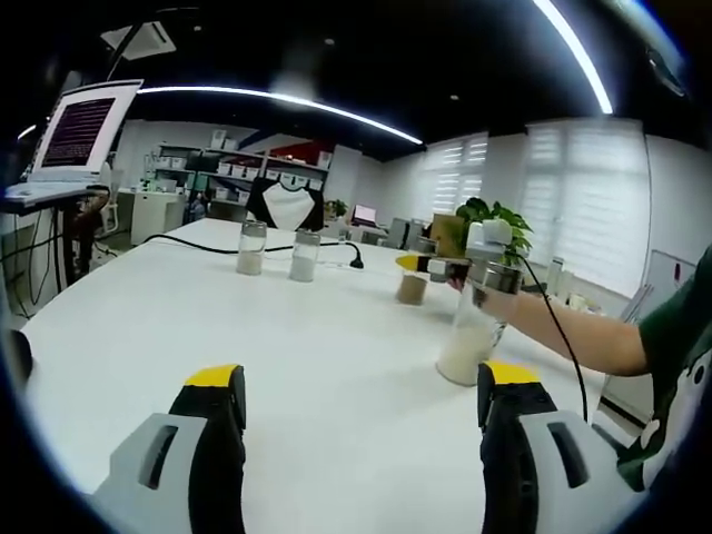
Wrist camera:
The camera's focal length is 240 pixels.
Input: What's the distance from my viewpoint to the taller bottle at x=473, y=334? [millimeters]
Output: 188 mm
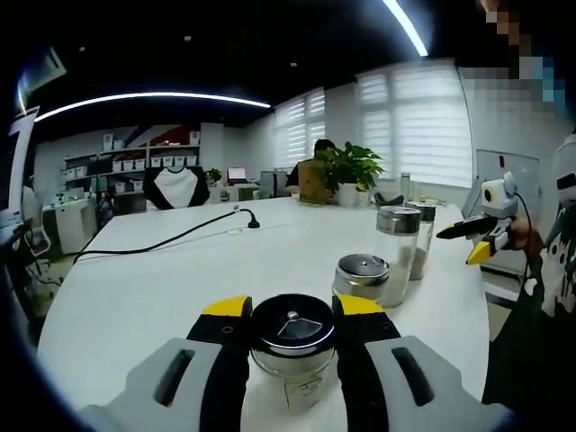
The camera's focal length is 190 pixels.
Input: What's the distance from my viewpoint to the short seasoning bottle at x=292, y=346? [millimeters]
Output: 64 mm
